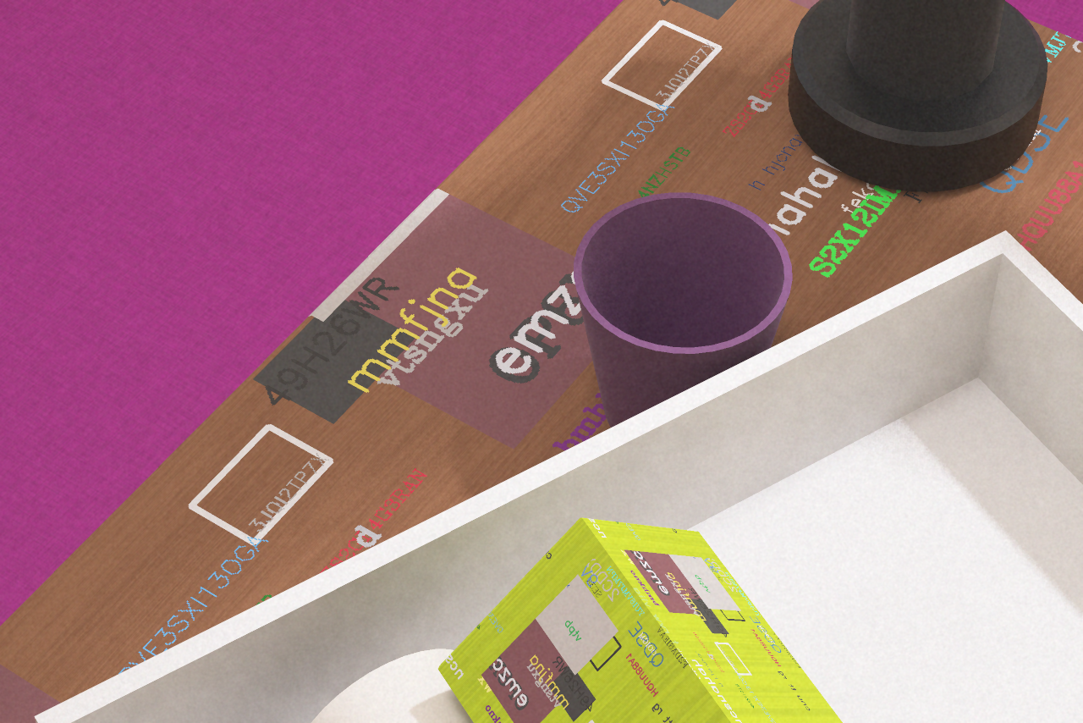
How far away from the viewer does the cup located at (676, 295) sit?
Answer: Around 98.5 cm.
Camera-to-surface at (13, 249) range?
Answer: Around 211.8 cm.
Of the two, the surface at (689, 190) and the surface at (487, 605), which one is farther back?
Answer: The surface at (689, 190).
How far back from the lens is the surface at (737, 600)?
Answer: Around 81.1 cm.
